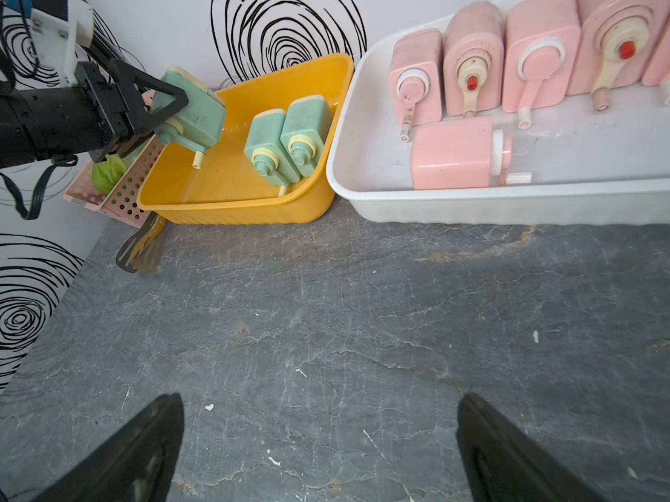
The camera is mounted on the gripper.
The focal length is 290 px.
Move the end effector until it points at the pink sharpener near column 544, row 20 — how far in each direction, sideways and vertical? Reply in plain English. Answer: Lining up the fingers on the pink sharpener near column 544, row 20 means moving them 20.3cm right and 14.3cm up.
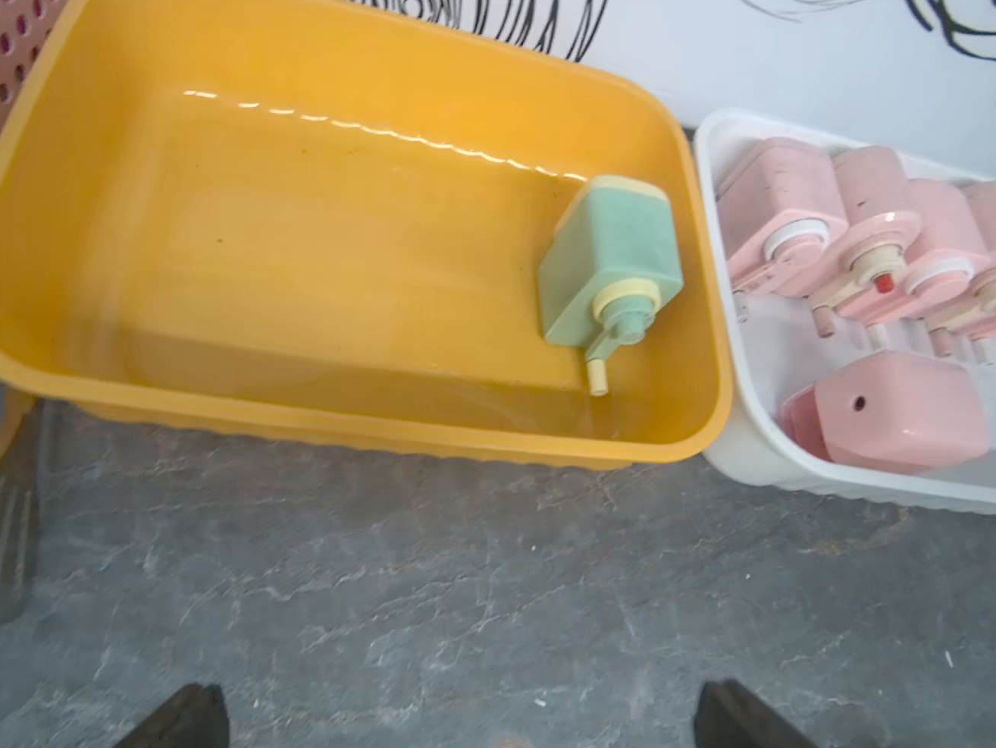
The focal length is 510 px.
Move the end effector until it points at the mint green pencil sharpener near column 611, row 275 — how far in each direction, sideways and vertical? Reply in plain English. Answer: Lining up the fingers on the mint green pencil sharpener near column 611, row 275 means moving them 8.0cm right and 2.9cm up.
